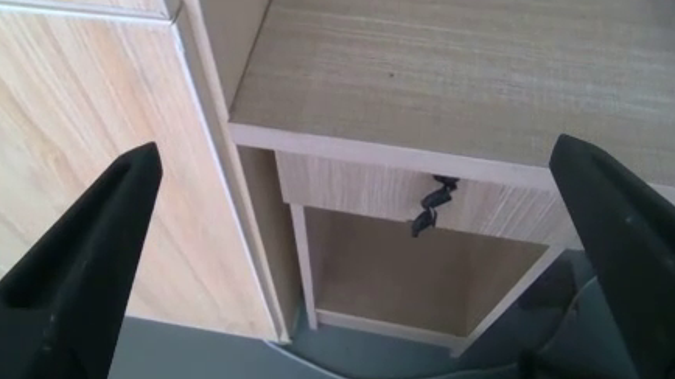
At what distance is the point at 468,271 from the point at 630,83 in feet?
1.832

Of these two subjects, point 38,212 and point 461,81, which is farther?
point 38,212

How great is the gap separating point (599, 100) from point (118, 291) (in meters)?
0.389

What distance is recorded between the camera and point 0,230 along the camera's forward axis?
23.53 inches

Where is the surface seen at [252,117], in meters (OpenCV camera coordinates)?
(-0.065, -0.054, 0.375)

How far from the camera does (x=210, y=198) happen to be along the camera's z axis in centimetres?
45.1

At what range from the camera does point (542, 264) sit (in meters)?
0.561

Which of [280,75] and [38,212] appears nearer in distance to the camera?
[280,75]

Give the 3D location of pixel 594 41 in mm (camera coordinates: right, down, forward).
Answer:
(209, -122, 426)

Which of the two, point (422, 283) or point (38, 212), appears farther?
point (422, 283)

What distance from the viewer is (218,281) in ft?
2.119

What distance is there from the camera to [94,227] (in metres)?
0.096

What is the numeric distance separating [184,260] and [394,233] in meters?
0.465

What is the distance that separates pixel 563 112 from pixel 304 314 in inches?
27.74

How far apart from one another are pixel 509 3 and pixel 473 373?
27.86 inches

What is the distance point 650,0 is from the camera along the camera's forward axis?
0.453 m

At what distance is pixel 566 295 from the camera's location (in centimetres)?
102.0

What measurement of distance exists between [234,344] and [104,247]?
36.21 inches

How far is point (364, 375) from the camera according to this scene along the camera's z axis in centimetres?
93.4

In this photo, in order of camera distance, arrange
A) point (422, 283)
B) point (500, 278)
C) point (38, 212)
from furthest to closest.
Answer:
point (422, 283) > point (500, 278) > point (38, 212)

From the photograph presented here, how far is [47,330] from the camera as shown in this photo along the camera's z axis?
0.073 metres

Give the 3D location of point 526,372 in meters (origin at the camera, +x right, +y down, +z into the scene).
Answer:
(0.337, 0.330, 0.946)

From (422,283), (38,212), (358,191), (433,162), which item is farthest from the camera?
(422,283)
